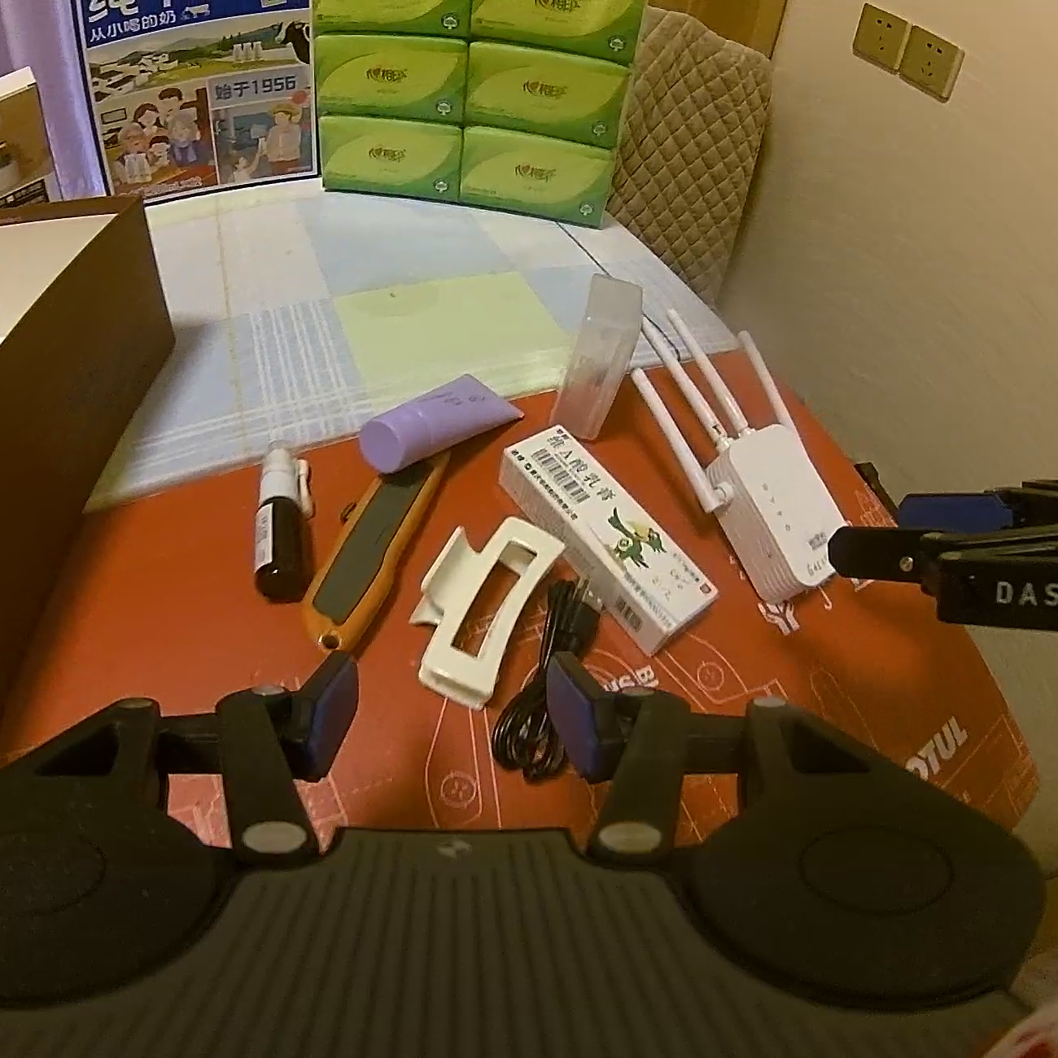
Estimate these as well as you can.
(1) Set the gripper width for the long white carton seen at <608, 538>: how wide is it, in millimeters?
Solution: about 45 mm
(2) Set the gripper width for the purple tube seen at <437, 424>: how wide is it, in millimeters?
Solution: about 31 mm
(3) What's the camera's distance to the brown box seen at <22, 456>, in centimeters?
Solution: about 23.1 cm
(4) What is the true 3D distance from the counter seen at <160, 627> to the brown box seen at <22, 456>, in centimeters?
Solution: about 10.7 cm
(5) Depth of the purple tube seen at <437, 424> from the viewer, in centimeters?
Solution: about 30.0 cm
